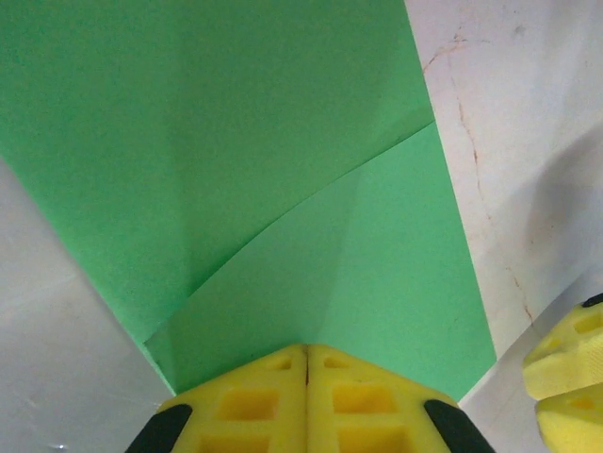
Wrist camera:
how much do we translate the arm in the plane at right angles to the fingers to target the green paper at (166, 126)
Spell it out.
Twenty-nine millimetres left / fifty-eight millimetres up.
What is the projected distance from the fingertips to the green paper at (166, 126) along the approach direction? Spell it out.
Six millimetres.
